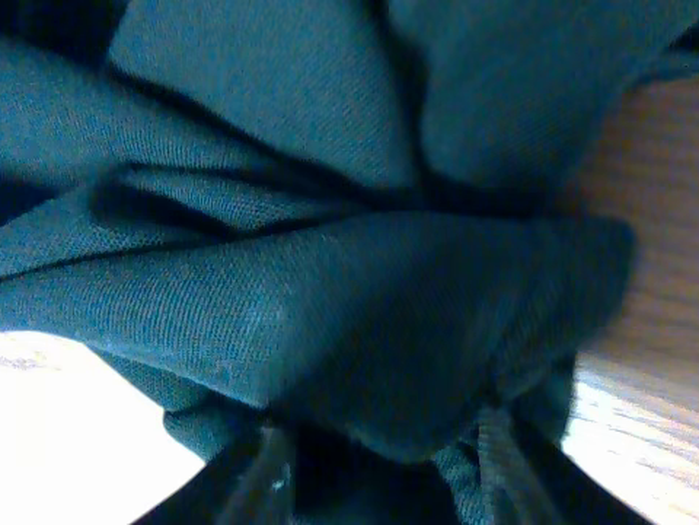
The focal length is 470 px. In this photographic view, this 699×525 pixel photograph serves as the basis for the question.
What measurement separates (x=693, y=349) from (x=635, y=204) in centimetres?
3.3

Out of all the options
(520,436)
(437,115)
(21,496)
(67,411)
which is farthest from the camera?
(21,496)

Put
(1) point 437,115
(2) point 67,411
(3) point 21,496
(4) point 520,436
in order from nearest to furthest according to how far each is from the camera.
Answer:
(4) point 520,436 < (1) point 437,115 < (2) point 67,411 < (3) point 21,496

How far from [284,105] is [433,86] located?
31 millimetres

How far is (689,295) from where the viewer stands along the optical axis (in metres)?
0.090

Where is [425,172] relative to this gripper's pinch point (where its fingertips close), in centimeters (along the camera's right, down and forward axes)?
(0.9, -5.3, 0.3)

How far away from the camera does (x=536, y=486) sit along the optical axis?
0.061 meters

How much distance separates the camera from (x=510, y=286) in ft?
0.284

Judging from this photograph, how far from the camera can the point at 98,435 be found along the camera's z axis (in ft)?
0.579

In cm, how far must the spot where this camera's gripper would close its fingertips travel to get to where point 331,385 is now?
1.8

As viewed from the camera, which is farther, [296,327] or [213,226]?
[213,226]

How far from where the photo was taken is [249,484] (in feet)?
0.213

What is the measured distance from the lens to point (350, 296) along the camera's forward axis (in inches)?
3.35

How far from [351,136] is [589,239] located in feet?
0.168

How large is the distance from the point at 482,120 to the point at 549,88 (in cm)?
1.3

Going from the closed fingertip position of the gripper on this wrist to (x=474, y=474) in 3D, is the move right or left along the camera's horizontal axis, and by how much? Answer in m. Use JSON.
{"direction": "right", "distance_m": 0.018}

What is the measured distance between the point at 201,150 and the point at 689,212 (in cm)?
10.2

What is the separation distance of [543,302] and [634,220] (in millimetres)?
26

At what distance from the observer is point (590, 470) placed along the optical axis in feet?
0.350

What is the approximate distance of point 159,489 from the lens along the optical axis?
171mm

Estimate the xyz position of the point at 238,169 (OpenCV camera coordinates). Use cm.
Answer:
(-2.4, -2.0, 10.5)

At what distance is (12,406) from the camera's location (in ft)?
0.634

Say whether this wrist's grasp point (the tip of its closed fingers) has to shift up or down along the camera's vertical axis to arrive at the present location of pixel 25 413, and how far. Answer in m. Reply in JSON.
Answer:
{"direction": "down", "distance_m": 0.024}

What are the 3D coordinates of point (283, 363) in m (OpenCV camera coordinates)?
(-0.012, 0.018, 0.085)

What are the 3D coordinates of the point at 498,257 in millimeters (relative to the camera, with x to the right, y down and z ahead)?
(28, -1, 87)

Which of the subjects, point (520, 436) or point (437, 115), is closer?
point (520, 436)
